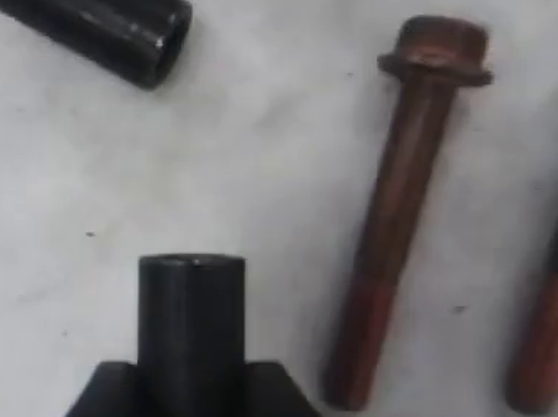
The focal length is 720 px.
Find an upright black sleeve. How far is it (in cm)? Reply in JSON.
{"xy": [190, 336], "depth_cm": 11.1}
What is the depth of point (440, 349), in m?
0.142
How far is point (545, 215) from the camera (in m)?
0.138
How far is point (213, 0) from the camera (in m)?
0.141
